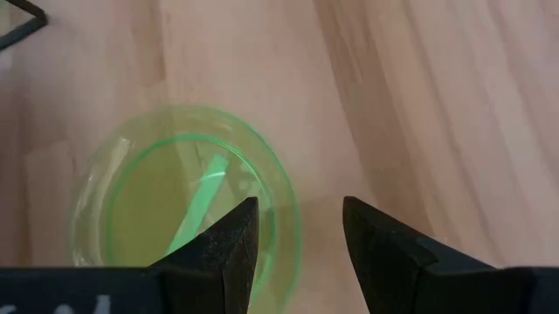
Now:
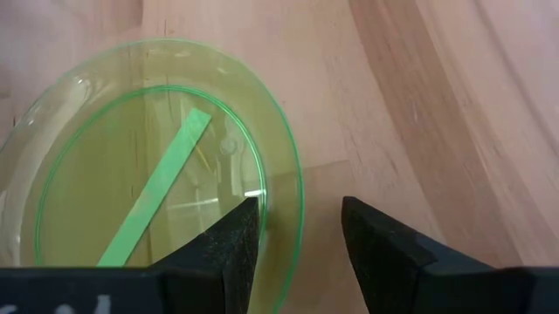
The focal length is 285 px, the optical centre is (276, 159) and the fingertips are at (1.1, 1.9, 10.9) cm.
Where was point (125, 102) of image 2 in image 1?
[160, 150]
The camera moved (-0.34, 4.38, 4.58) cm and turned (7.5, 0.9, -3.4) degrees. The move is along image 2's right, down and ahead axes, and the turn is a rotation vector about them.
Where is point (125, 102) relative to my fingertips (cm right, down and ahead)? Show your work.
Same point in image 1: (160, 150)
Lens distortion: small
With the camera's turn undone = (160, 150) rotated by (-7.5, -0.9, 3.4) degrees = (154, 180)
Disparity in y = 180 − 102 = 78 px
Pixels from centre = 180 − 159 = 21 px
Depth = (focal length × move down − pixels from centre × move ahead) ÷ disparity = (285 × 4.38 − 21 × 4.58) ÷ 78 = (1248.3 − 96.18) ÷ 78 = 1152.12 ÷ 78 = 14.8 cm
Right of the camera = (x − centre x) × depth ÷ focal length = (125 − 276) × 14.8 ÷ 285 = -7.8 cm
Down from the camera = (y − centre y) × depth ÷ focal length = (102 − 159) × 14.8 ÷ 285 = -3.0 cm
Offset = (right, down, depth) − fingertips = (-7.8, -3.0, 14.8) − (1.1, 1.9, 10.9) = (-8.9, -4.9, 3.9) cm
Would closing now pinch that exact spot? no
